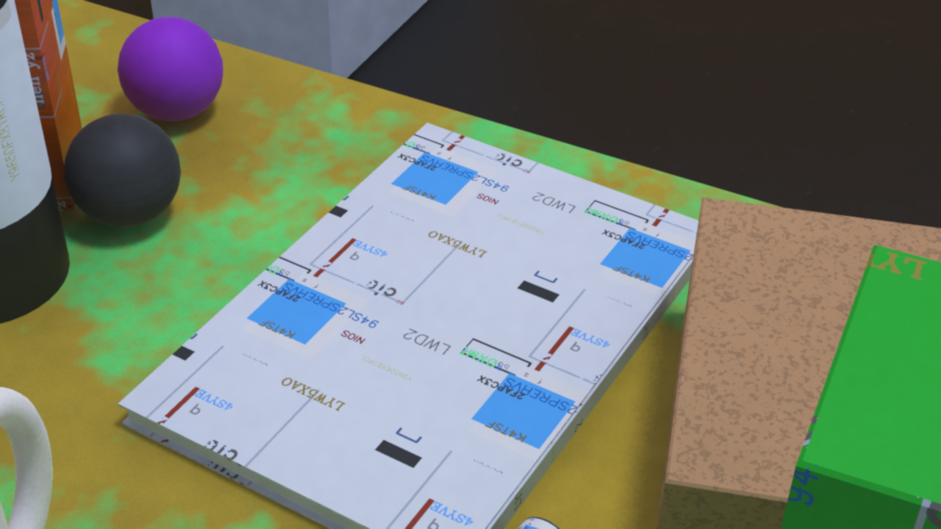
How far from the camera would you say the ball near 170,69 is in cm?
=> Around 58.1 centimetres.
How far from the camera would you say pixel 872,129 is in cm?
=> Around 175.0 centimetres.
How far from the camera would you say pixel 567,71 is in cm?
=> Around 183.8 centimetres.
